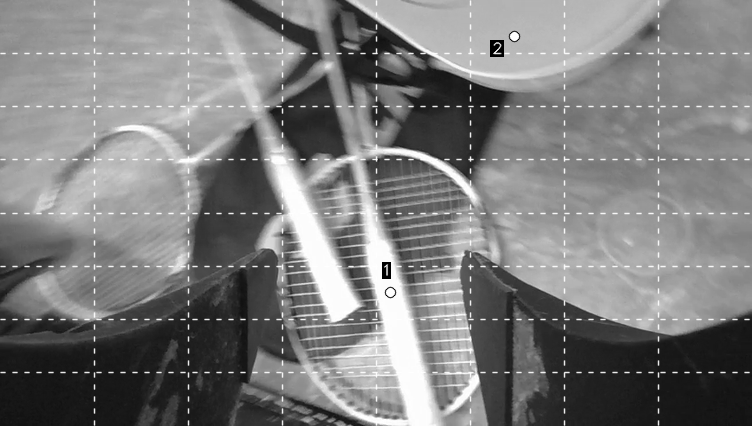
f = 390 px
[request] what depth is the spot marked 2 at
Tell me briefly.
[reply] The camera is 0.288 meters from the spot marked 2.
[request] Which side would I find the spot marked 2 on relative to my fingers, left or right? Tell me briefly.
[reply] Right, no doubt.
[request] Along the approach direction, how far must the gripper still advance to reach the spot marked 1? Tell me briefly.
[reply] Approximately 0.071 meters.
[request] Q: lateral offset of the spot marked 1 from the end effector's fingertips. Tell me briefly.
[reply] Roughly 0.012 meters right for the spot marked 1.
